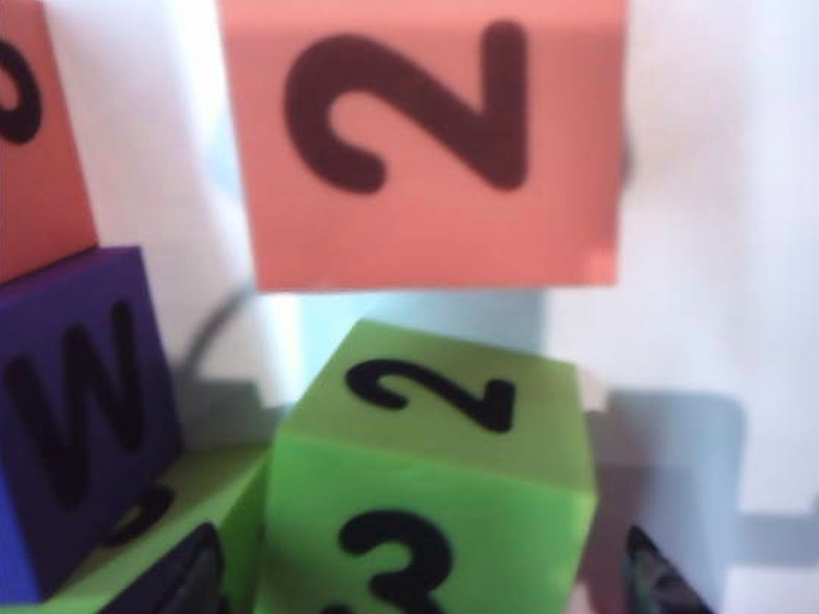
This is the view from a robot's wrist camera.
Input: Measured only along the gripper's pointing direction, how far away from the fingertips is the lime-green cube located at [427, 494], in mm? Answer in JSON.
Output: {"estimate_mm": 9}
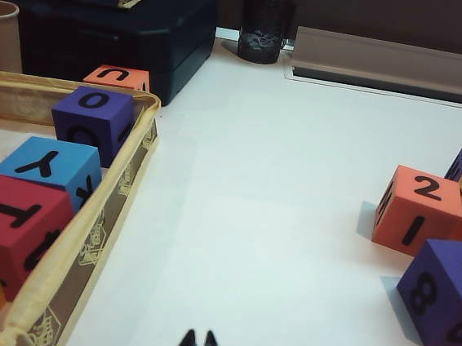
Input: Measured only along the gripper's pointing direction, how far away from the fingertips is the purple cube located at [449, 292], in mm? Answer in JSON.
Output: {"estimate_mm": 101}
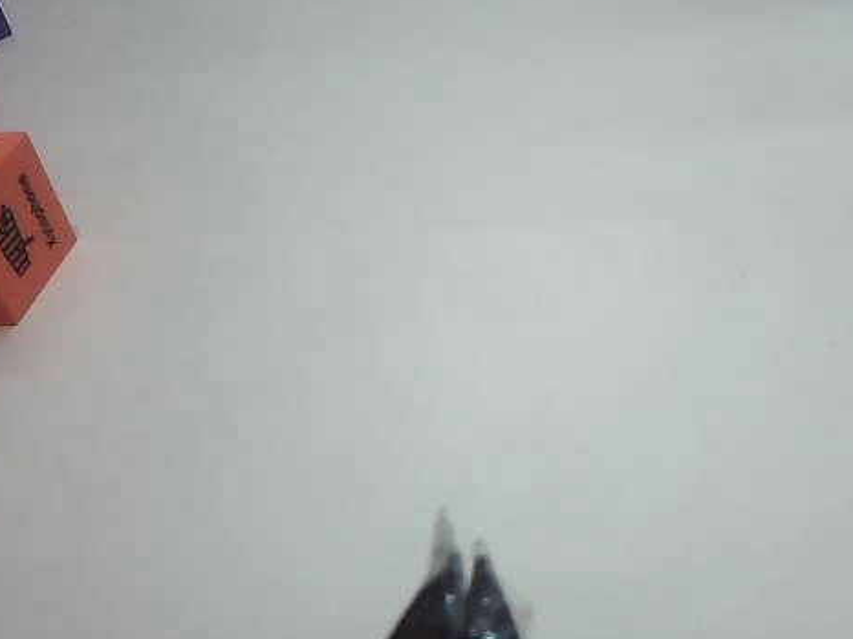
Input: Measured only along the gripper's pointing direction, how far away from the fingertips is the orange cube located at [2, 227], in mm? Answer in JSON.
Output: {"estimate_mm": 189}
